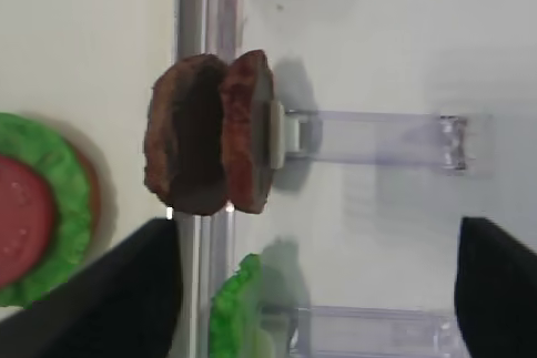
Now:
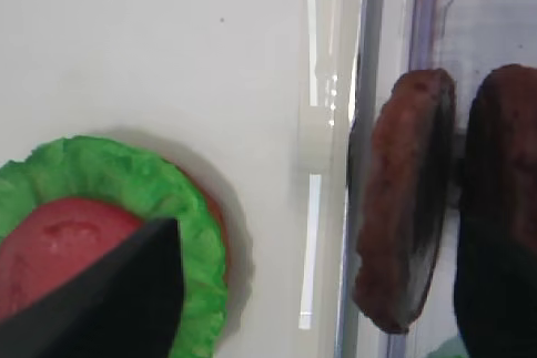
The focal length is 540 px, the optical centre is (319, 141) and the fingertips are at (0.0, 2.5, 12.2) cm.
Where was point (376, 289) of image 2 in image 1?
[153, 172]
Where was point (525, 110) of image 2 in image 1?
[235, 67]
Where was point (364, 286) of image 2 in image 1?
[148, 172]
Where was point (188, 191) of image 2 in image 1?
[63, 147]
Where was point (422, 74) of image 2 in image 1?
[191, 55]
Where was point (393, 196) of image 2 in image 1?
[157, 112]
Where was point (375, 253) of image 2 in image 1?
[150, 148]
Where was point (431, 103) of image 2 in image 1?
[191, 69]
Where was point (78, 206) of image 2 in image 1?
out of view
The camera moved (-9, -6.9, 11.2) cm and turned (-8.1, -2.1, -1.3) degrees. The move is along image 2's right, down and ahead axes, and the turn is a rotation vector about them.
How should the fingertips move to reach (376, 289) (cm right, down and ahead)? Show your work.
Match in image 1: (153, 172)
Lens distortion: small
Corrected for the turn = (153, 172) rotated by (8.1, 2.1, 1.3) degrees = (174, 92)
Shift in x = 174 - 376 = -202 px
Pixels from centre = 174 - 319 = -145 px
Depth = (focal length * move right - pixels from centre * move ahead) / shift = (540 * (-9) - (-145) * 11.2) / (-202) = (-4860 - (-1624)) / (-202) = -3236 / (-202) = 16.0 cm
Right of the camera = (x - centre x) * depth / focal length = (376 - 319) * 16.0 / 540 = 1.7 cm
Down from the camera = (y - centre y) * depth / focal length = (289 - 141) * 16.0 / 540 = 4.4 cm
Offset = (right, down, depth) - fingertips = (1.7, 4.4, 16.0) - (0.0, 2.5, 12.2) = (1.7, 1.9, 3.8) cm
Would the fingertips close on that exact spot? no
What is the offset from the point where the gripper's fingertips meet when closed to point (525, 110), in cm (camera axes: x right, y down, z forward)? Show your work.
Match in image 1: (235, 67)
Lens distortion: small
Corrected for the turn = (235, 67) rotated by (8.1, 2.1, 1.3) degrees = (256, -14)
Shift in x = 256 - 525 = -269 px
Pixels from centre = 256 - 319 = -63 px
Depth = (focal length * move right - pixels from centre * move ahead) / shift = (540 * (-9) - (-63) * 11.2) / (-269) = (-4860 - (-705.6)) / (-269) = -4154.4 / (-269) = 15.4 cm
Right of the camera = (x - centre x) * depth / focal length = (525 - 319) * 15.4 / 540 = 5.9 cm
Down from the camera = (y - centre y) * depth / focal length = (110 - 141) * 15.4 / 540 = -0.9 cm
Offset = (right, down, depth) - fingertips = (5.9, -0.9, 15.4) - (0.0, 2.5, 12.2) = (5.9, -3.4, 3.2) cm
Would the fingertips close on that exact spot? no
